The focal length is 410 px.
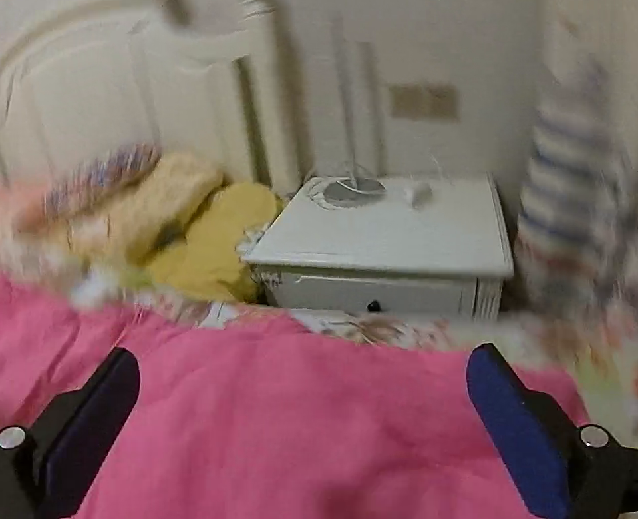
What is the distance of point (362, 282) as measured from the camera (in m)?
0.789

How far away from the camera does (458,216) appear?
85.6 centimetres

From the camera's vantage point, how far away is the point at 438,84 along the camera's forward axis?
912 mm

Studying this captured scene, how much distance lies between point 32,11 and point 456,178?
162.0 cm

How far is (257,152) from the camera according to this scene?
1127 mm

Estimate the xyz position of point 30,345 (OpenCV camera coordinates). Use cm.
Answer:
(-32.2, 10.1, 37.4)

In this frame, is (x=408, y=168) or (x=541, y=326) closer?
(x=541, y=326)

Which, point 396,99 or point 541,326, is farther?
point 396,99

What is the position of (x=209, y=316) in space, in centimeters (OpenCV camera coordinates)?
(-12.4, 6.5, 45.8)

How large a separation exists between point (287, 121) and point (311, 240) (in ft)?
1.227

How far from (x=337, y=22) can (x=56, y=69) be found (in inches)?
39.76

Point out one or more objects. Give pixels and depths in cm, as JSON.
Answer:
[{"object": "cream headboard", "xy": [90, 90], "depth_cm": 114.6}]

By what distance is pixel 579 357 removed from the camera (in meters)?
0.325

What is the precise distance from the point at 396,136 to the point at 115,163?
0.751 m

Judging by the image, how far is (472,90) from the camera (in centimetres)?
89.6

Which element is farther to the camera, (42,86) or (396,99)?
(42,86)

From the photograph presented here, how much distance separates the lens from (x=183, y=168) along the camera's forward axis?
3.538 feet

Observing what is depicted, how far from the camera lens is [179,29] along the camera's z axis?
0.973 metres
